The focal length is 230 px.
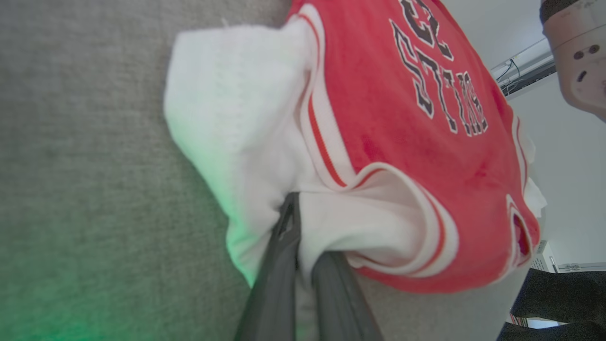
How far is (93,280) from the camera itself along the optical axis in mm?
55

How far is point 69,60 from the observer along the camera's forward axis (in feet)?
0.207

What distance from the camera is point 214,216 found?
0.240 ft

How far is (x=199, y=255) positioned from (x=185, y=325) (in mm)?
18

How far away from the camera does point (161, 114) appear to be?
0.236 feet

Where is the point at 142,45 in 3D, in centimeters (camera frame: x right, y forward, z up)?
(-5.2, 7.5, 3.9)

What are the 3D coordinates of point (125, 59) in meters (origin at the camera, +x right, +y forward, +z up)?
(-0.055, 0.071, 0.033)

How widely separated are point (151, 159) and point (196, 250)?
3.0cm

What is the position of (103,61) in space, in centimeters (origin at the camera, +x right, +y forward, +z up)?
(-5.9, 6.8, 3.1)

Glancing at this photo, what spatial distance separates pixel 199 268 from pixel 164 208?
20 millimetres

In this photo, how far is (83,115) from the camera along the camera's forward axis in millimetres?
62

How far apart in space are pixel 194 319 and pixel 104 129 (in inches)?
2.32

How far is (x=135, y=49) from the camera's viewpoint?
2.88 inches

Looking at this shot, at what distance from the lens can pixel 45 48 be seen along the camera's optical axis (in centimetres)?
6.1

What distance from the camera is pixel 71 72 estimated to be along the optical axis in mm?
63

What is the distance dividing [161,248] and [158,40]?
0.068 meters

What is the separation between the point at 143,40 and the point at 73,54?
0.020 m

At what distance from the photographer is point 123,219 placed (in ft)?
0.200
